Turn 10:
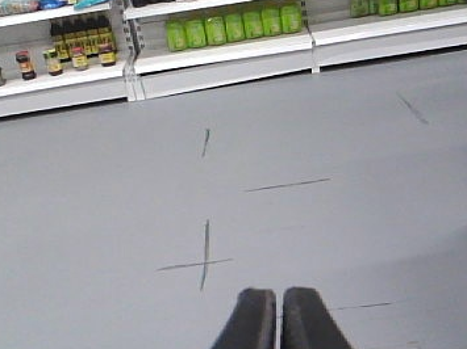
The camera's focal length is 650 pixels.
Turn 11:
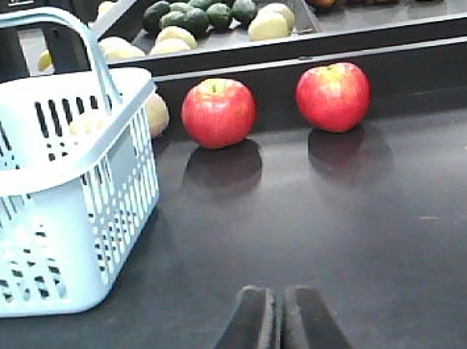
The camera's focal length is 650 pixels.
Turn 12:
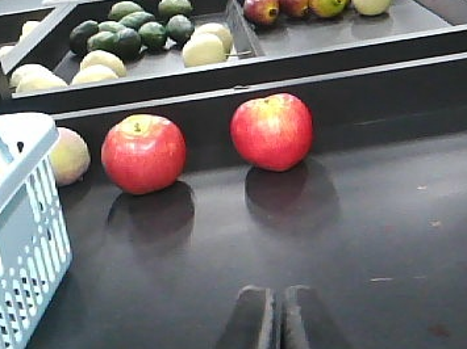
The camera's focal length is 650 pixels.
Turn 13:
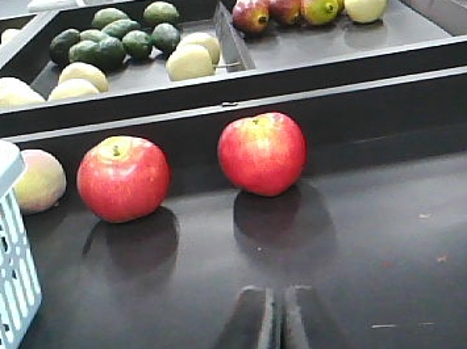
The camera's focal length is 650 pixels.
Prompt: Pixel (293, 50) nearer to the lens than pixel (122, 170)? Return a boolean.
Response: false

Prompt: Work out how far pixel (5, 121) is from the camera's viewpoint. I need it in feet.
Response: 3.1

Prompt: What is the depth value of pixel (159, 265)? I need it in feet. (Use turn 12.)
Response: 2.1

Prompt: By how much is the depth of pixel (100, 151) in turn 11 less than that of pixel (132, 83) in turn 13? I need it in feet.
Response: 2.1

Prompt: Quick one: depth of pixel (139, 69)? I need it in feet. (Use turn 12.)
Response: 4.2

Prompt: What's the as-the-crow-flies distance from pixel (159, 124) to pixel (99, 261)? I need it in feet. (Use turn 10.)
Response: 3.7

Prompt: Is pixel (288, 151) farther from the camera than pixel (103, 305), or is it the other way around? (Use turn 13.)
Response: pixel (288, 151)

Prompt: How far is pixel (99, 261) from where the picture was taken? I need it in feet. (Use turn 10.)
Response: 6.5

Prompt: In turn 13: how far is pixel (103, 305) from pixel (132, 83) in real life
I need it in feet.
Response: 2.2

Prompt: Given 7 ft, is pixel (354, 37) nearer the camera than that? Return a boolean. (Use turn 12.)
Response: true

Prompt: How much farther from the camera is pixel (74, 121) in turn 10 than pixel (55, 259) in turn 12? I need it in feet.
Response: 8.4

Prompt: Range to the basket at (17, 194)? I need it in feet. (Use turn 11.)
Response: 1.7

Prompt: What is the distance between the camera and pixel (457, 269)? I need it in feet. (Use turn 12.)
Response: 1.8

